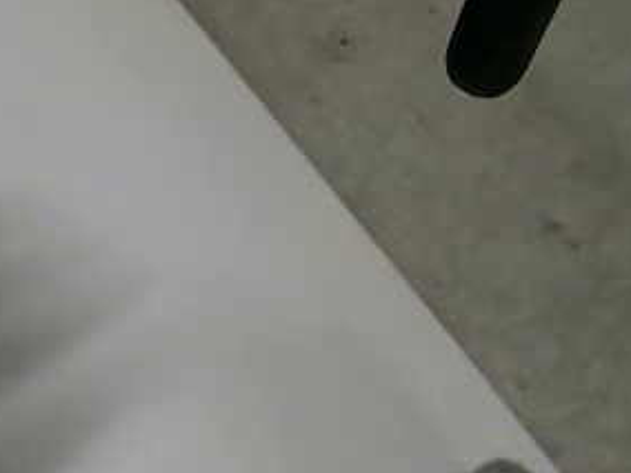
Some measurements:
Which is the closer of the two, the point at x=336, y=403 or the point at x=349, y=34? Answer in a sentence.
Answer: The nearer to the camera, of the point at x=336, y=403 and the point at x=349, y=34, is the point at x=336, y=403.
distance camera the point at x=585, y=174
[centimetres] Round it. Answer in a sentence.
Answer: The camera is separated from the point at x=585, y=174 by 65 centimeters.
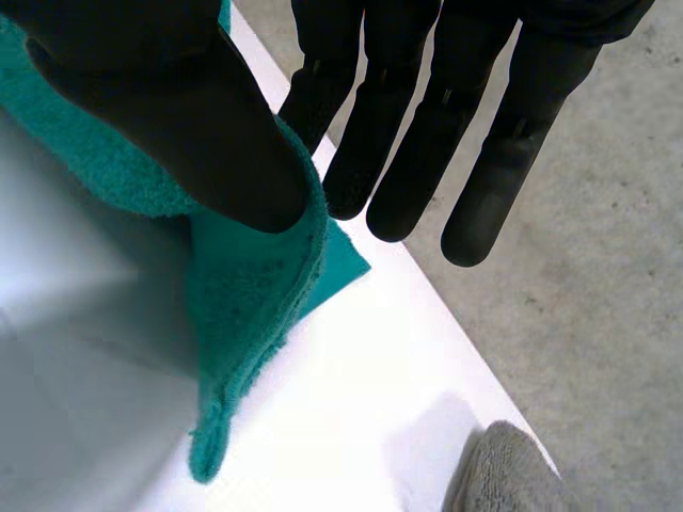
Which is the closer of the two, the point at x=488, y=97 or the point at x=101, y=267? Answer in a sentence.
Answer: The nearer to the camera, of the point at x=488, y=97 and the point at x=101, y=267, is the point at x=101, y=267.
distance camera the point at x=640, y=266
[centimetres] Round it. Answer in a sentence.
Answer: The camera is separated from the point at x=640, y=266 by 54 centimeters.
